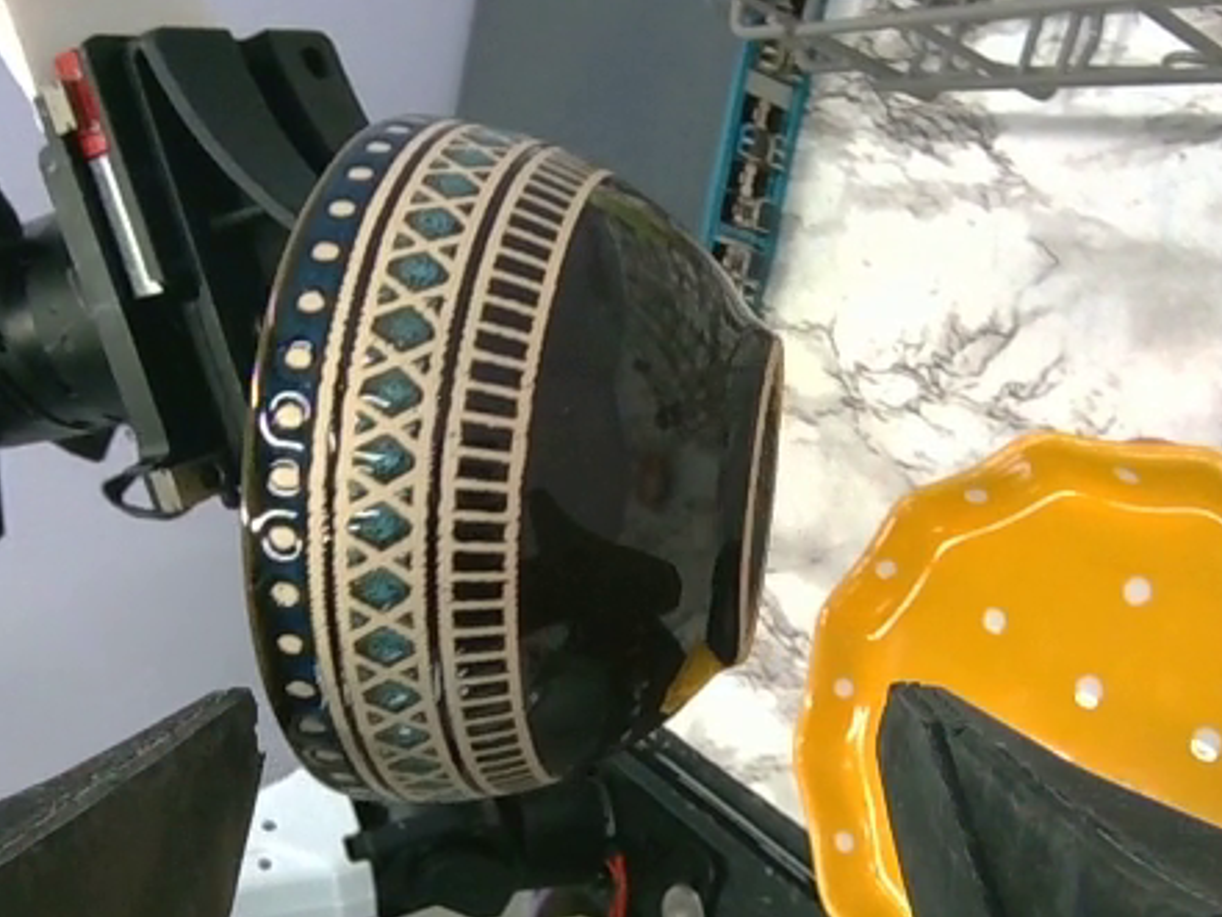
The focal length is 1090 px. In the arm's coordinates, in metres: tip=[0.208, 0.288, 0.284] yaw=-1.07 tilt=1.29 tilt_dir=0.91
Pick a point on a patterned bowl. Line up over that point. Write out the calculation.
Patterned bowl: at (508, 491)
Spot straight below the gripper: (575, 712)
Gap right in the image: about 0.015 m (measured parallel to the ground, though from here the point appears left of the landing spot)
Gap up in the image: about 0.025 m
Image right, in the arm's axes = (cos(yaw), sin(yaw)) = (cos(-1.07), sin(-1.07)) = (0.480, -0.877)
Image up, in the arm's axes = (-sin(yaw), cos(yaw)) = (0.877, 0.480)
Move = gap right * image right + gap up * image up = 0.015 * (0.480, -0.877) + 0.025 * (0.877, 0.480) = (0.029, -0.001) m
Target = tip + move = (0.208, 0.288) + (0.029, -0.001) = (0.237, 0.287) m
Length of the move = sqrt(0.029^2 + (-0.001)^2) = 0.029 m
Lined up before moving (within 0.02 m)? 0.029 >= 0.02, so no
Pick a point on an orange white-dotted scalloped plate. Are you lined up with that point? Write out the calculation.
Orange white-dotted scalloped plate: at (1118, 597)
Spot straight below the gripper: (575, 712)
Gap right in the image: about -0.044 m (measured parallel to the ground, though from here the point appears right of the landing spot)
Gap up in the image: about 0.043 m
Image right, in the arm's axes = (cos(yaw), sin(yaw)) = (cos(-1.07), sin(-1.07)) = (0.480, -0.877)
Image up, in the arm's axes = (-sin(yaw), cos(yaw)) = (0.877, 0.480)
Move = gap right * image right + gap up * image up = -0.044 * (0.480, -0.877) + 0.043 * (0.877, 0.480) = (0.017, 0.059) m
Target = tip + move = (0.208, 0.288) + (0.017, 0.059) = (0.225, 0.347) m
Length of the move = sqrt(0.017^2 + 0.059^2) = 0.061 m
Lined up (within 0.02 m)? 0.061 >= 0.02, so no
